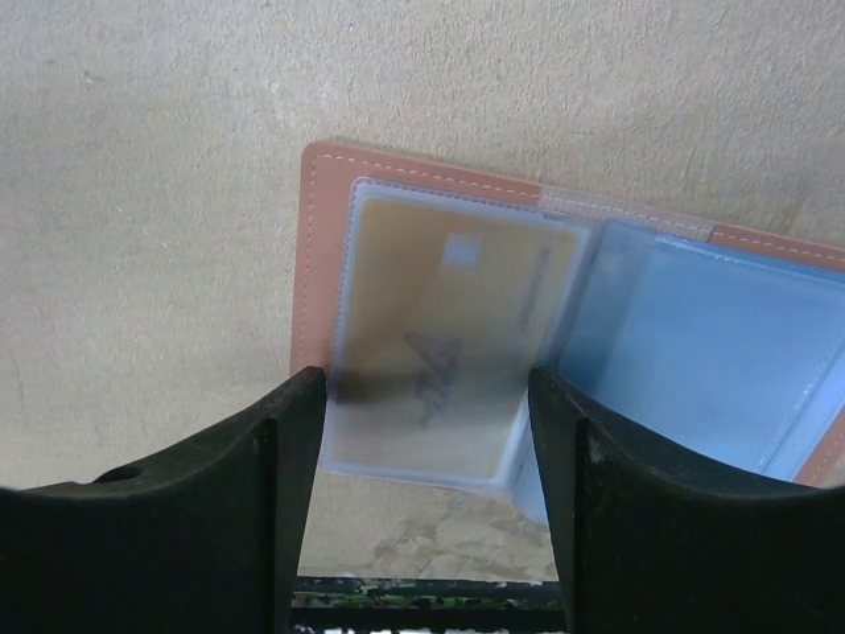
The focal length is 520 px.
Query: To pick up the gold credit card, how wide is it across?
Result: 5.9 cm
Query: What distance is the gold credit card from the camera at?
Result: 14.4 cm
